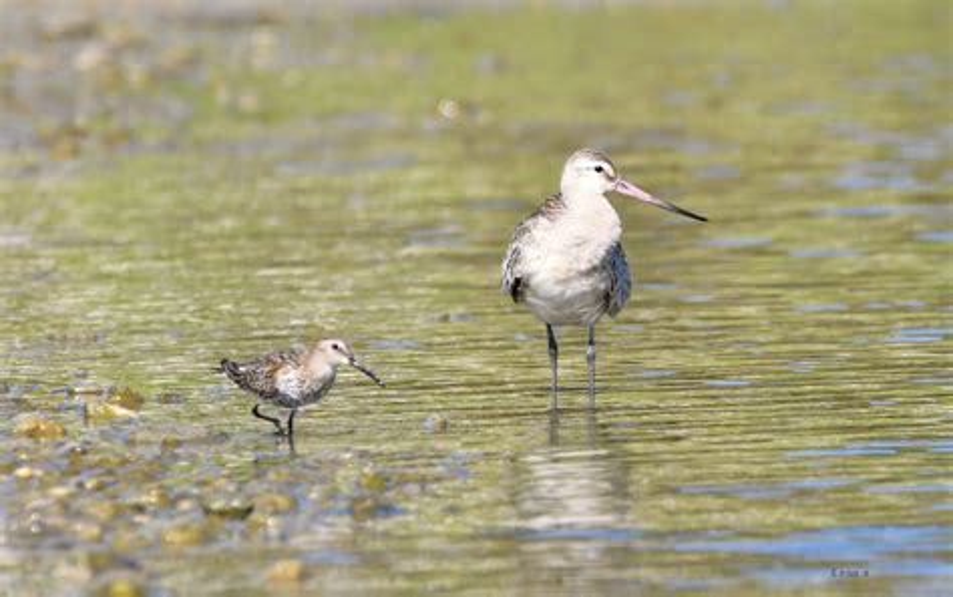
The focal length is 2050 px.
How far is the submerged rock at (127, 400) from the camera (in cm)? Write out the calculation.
Endpoints: (112, 391), (142, 406)
True span ≈ 20.6 cm
Apparent span = √((142 − 112)² + (406 − 391)²) = 34 px
Distance from the camera = focal length × true span ÷ apparent span = 2050 × 20.6 ÷ 34 = 1242.1 cm
